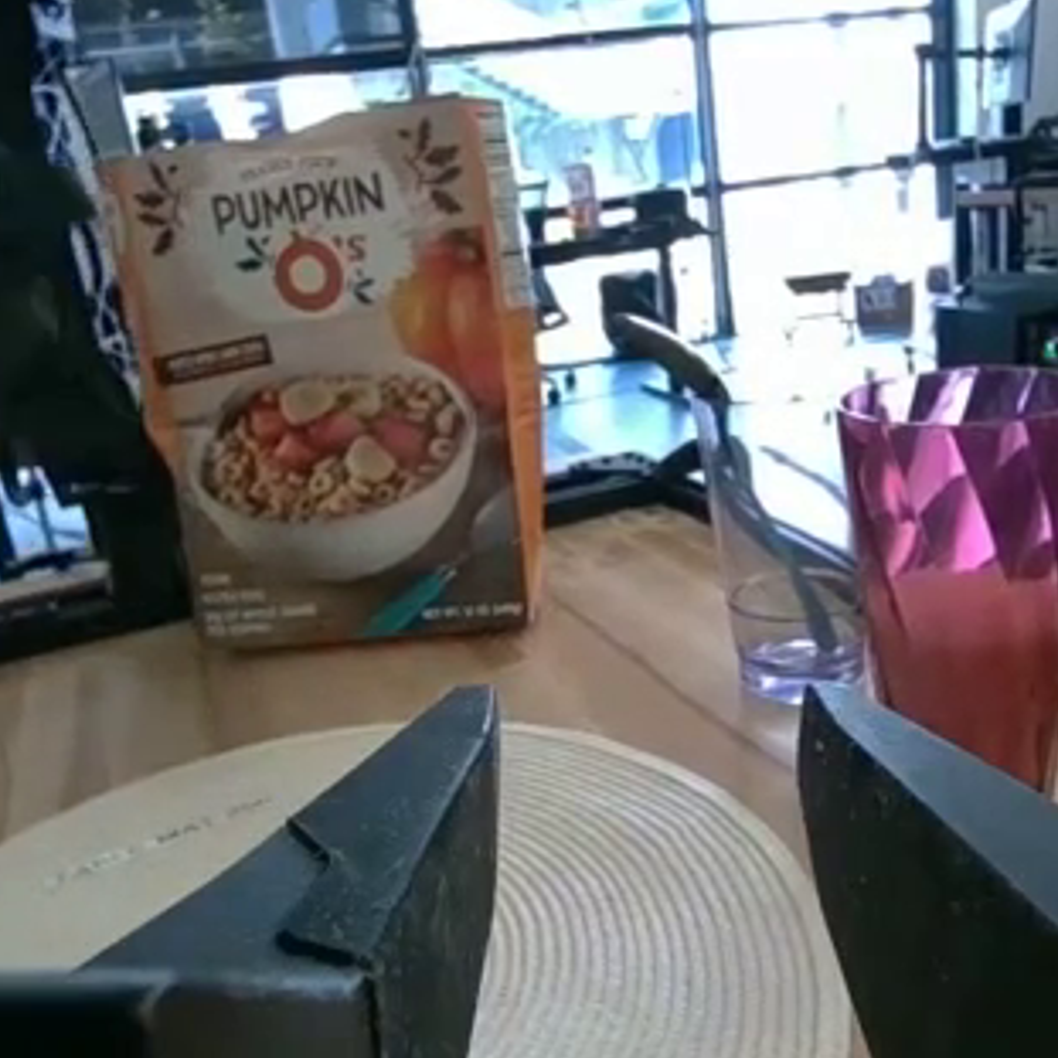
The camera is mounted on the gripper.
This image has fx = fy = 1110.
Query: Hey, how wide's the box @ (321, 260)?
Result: 8.4 in.
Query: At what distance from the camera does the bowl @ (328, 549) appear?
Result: 24.6 in.
